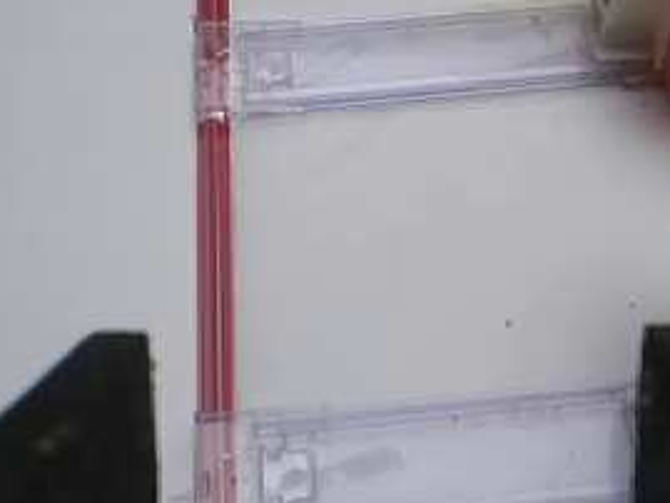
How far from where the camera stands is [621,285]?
36.4 cm

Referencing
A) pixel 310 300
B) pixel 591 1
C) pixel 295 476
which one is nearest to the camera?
pixel 295 476

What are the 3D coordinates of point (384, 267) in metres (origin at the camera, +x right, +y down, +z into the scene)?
(0.015, 0.005, 0.370)

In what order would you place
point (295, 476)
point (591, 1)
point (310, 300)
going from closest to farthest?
point (295, 476) < point (310, 300) < point (591, 1)

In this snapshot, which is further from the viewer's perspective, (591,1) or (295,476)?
(591,1)

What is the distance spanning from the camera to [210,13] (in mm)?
420

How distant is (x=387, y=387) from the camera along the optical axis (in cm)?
35.3

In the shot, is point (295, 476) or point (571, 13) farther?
point (571, 13)

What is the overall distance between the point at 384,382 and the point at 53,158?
131 millimetres

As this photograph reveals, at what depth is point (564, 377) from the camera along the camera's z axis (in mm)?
351

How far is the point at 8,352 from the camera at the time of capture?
0.364 metres

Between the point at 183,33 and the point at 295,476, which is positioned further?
the point at 183,33

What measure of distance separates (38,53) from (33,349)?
10.9 centimetres

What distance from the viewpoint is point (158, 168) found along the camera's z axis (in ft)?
1.283

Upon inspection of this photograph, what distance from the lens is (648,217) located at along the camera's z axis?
1.227 ft

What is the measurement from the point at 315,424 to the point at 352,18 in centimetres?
14.5

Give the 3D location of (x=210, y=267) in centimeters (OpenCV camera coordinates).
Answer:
(-3.8, 0.5, 37.3)

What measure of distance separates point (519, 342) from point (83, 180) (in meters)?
0.146

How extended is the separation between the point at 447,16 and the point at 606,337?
12.7 centimetres

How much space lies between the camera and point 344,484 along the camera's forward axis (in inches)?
13.42

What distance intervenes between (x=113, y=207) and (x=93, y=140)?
0.027 metres

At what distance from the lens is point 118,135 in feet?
1.306

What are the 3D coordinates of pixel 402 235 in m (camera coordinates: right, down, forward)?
(0.021, -0.005, 0.375)
